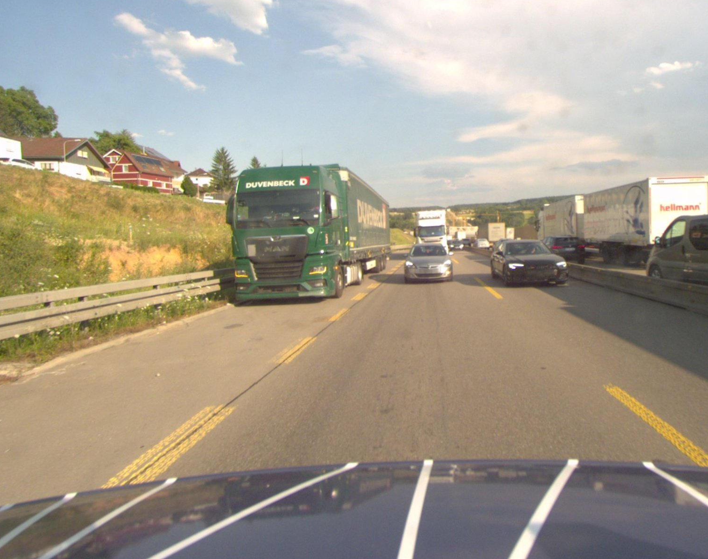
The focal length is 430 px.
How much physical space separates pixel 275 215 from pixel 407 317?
19.3 feet

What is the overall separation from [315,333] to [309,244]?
128 inches

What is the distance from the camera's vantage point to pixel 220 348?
7.67 meters

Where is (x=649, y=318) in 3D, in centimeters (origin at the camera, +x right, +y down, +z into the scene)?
(567, 77, 739)

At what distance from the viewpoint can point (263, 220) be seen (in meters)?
12.4

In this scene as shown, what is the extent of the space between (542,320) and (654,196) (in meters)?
11.3

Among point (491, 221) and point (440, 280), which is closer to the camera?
point (440, 280)

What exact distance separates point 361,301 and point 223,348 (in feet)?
16.6

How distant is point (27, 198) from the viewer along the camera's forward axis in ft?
116

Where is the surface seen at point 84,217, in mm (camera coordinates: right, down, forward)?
(-21037, -5218, 38789)

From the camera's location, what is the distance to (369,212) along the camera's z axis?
1800 cm

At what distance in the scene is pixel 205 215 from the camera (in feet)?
225

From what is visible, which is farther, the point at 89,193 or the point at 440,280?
the point at 89,193

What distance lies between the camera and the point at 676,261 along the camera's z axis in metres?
8.95

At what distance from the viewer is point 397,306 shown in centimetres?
1084

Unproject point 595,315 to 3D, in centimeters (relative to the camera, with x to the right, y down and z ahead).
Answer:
(493, 77, 804)

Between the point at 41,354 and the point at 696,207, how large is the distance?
64.2 ft

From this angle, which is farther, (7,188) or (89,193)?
(89,193)

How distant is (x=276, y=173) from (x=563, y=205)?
2156 cm

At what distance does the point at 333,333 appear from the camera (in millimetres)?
8222

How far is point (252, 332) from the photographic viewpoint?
884cm

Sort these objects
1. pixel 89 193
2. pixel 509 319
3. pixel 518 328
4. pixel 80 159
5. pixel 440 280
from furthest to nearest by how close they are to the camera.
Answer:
pixel 80 159 → pixel 89 193 → pixel 440 280 → pixel 509 319 → pixel 518 328

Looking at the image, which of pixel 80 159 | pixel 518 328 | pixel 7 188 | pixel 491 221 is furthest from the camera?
pixel 80 159
